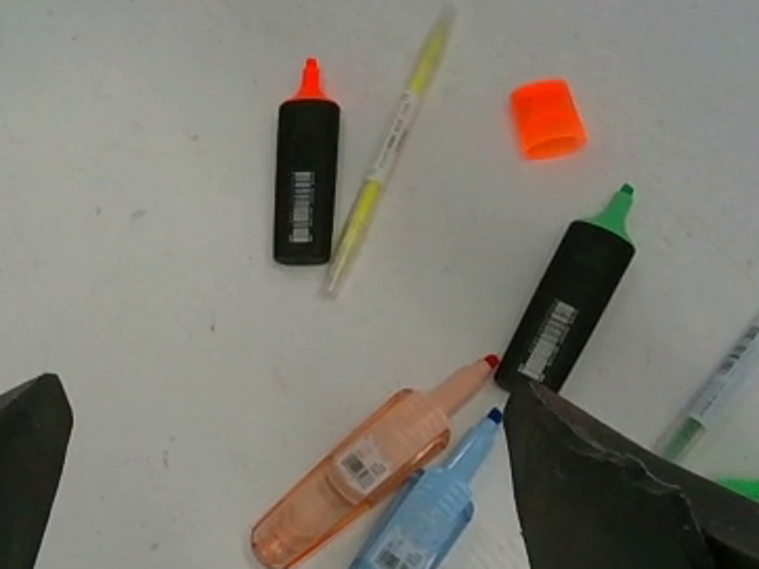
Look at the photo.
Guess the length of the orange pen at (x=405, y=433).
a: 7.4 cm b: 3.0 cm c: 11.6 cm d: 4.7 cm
c: 11.6 cm
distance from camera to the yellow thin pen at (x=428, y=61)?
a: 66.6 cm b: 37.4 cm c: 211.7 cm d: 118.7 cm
b: 37.4 cm
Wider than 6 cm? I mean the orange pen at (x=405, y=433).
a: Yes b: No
b: No
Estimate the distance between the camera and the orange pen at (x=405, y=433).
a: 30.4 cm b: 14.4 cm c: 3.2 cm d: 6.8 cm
a: 30.4 cm
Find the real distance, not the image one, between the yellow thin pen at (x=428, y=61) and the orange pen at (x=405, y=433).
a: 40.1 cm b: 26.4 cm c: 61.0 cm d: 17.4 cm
d: 17.4 cm
